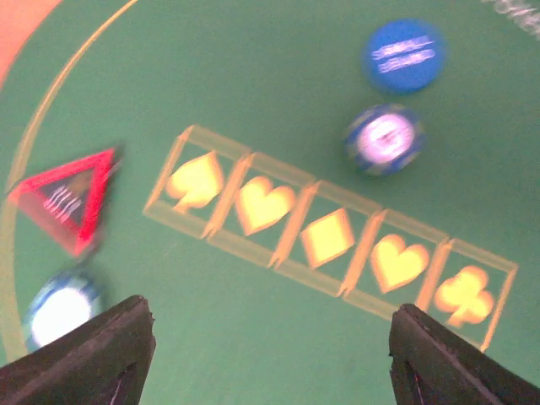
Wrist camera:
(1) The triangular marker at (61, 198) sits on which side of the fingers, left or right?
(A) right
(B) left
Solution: B
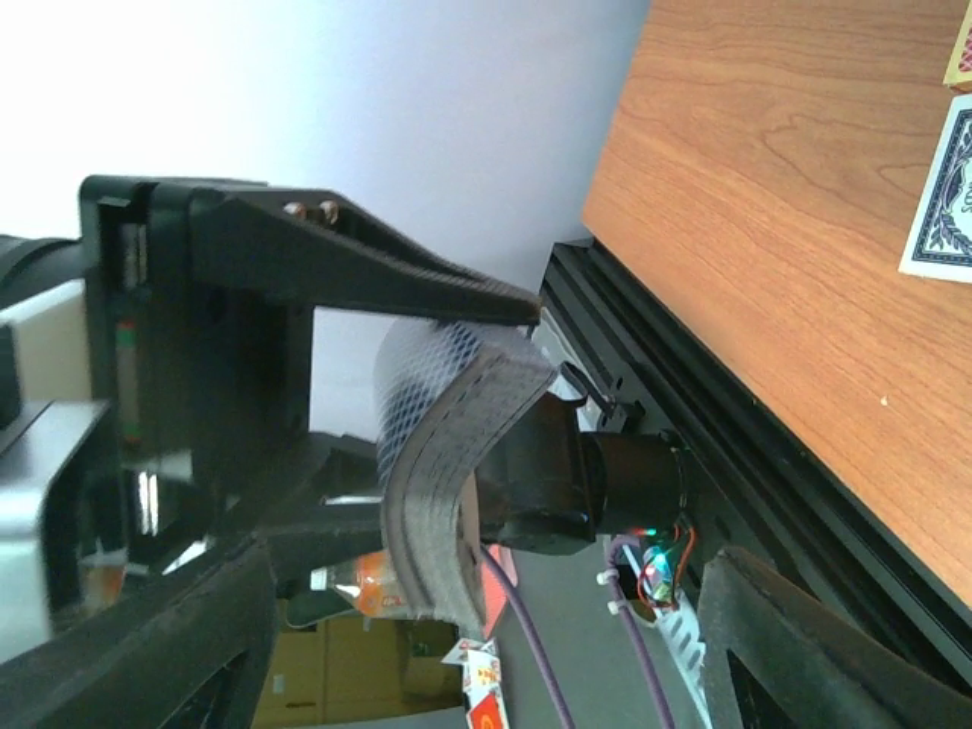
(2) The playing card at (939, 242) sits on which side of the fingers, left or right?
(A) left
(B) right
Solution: B
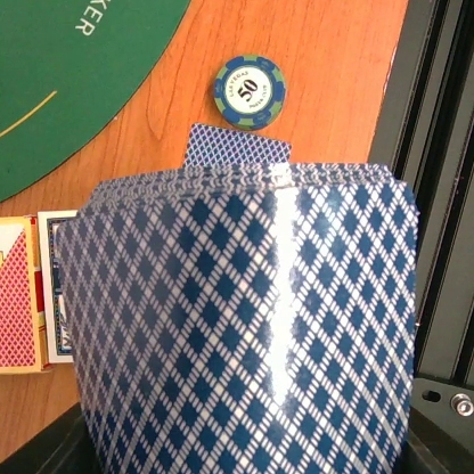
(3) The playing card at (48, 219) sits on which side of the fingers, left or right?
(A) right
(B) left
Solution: B
